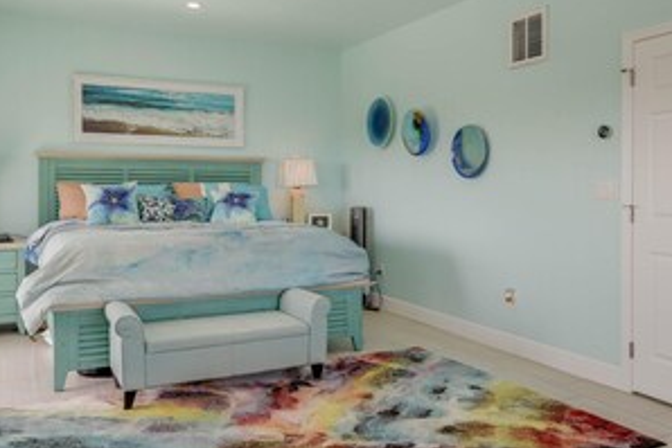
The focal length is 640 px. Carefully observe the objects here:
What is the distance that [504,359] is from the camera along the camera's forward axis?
4.34 metres

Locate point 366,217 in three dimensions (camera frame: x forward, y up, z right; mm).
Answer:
(6142, 84, 302)

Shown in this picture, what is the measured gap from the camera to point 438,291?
17.3ft

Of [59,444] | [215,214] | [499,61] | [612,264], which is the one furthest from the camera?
[215,214]

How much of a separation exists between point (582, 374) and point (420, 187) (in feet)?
6.94

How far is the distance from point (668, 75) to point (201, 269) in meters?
2.88

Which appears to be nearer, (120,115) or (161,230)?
(161,230)

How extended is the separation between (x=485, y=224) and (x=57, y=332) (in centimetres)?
293

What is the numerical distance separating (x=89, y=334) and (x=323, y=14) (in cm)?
313

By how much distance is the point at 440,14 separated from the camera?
5120 millimetres

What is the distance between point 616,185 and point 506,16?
1.53 metres

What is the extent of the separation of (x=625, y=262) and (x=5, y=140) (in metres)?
4.85

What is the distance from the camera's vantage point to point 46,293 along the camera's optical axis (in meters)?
3.65

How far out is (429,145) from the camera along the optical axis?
5.31m

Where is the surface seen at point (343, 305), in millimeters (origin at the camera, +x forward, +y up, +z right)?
(4505, -549, 63)

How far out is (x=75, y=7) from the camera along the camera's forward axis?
16.8 feet

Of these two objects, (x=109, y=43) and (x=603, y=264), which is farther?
(x=109, y=43)

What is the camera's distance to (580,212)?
393 cm

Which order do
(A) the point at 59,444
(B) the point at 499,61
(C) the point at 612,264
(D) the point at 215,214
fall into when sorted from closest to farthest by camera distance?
(A) the point at 59,444
(C) the point at 612,264
(B) the point at 499,61
(D) the point at 215,214

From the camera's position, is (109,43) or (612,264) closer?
(612,264)

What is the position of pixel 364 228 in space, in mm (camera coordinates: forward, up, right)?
(6124, -24, 279)

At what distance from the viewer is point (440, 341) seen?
482 centimetres

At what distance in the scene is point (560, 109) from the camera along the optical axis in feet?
13.2
